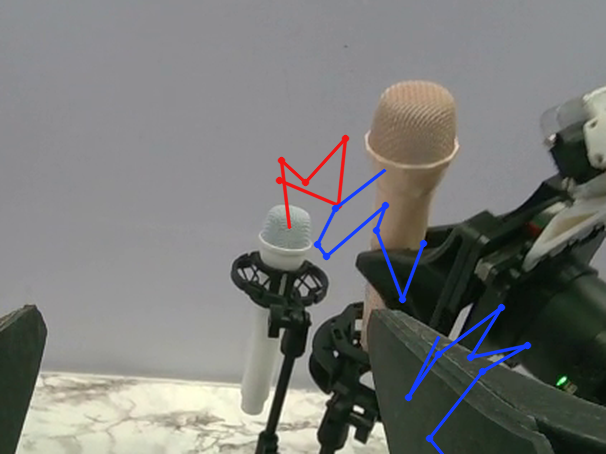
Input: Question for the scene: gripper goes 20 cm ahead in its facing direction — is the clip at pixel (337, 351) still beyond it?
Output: No
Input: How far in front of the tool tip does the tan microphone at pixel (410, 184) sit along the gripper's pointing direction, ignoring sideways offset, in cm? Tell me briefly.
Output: The tan microphone at pixel (410, 184): 14.3 cm.
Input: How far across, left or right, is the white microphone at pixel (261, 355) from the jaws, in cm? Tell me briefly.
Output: For the white microphone at pixel (261, 355): 3.5 cm right.
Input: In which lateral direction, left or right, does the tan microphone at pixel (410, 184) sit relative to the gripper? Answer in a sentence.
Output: Pretty sure it's right.
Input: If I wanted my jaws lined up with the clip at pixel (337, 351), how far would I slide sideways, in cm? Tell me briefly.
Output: Probably 8.6 cm right.
